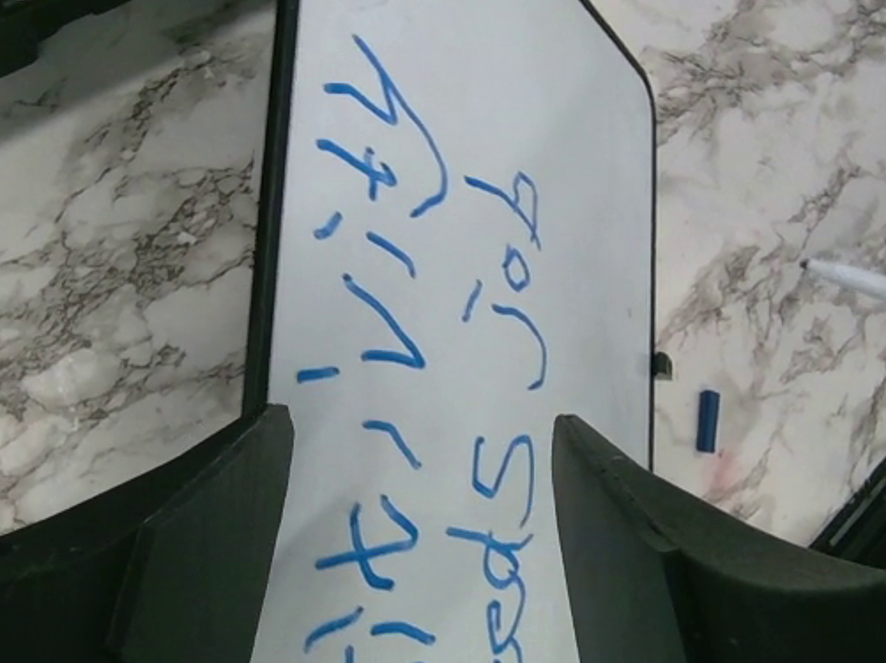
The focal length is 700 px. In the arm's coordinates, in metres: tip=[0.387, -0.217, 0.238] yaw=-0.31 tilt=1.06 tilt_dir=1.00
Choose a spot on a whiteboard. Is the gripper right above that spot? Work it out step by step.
Whiteboard: pixel (464, 131)
Spot straight below the gripper: (340, 432)
Gap right in the image ~ 0.054 m
Gap up in the image ~ 0.112 m
Image right, in the arm's axes = (cos(yaw), sin(yaw)) = (cos(-0.31), sin(-0.31)) = (0.952, -0.305)
Image up, in the arm's axes = (-sin(yaw), cos(yaw)) = (0.305, 0.952)
Move = gap right * image right + gap up * image up = 0.054 * (0.952, -0.305) + 0.112 * (0.305, 0.952) = (0.086, 0.090) m
Goal = tip + move = (0.387, -0.217) + (0.086, 0.090) = (0.473, -0.127) m
Distance to move = sqrt(0.086**2 + 0.090**2) = 0.124 m
Lined up (within 0.02 m)? 0.124 >= 0.02, so no
